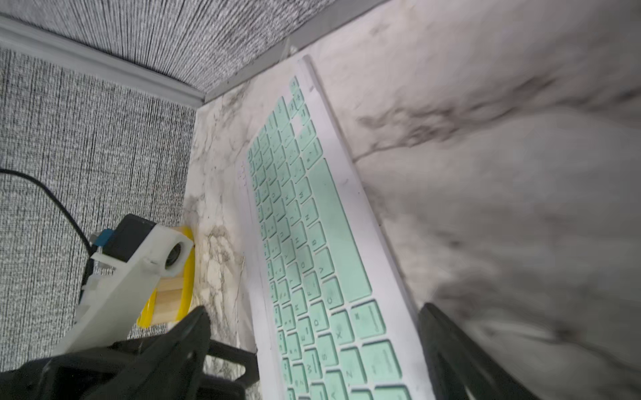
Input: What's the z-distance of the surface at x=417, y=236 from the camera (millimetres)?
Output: Maybe 105 mm.
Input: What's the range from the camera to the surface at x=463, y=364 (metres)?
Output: The camera is 0.068 m from the surface at x=463, y=364.
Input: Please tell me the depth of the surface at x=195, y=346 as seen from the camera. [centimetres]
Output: Roughly 9.0 cm from the viewpoint.
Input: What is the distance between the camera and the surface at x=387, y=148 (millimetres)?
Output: Roughly 122 mm.
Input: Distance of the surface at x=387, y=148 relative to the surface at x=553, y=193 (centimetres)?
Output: The distance is about 6.6 cm.
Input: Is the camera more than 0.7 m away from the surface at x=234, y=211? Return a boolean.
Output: false
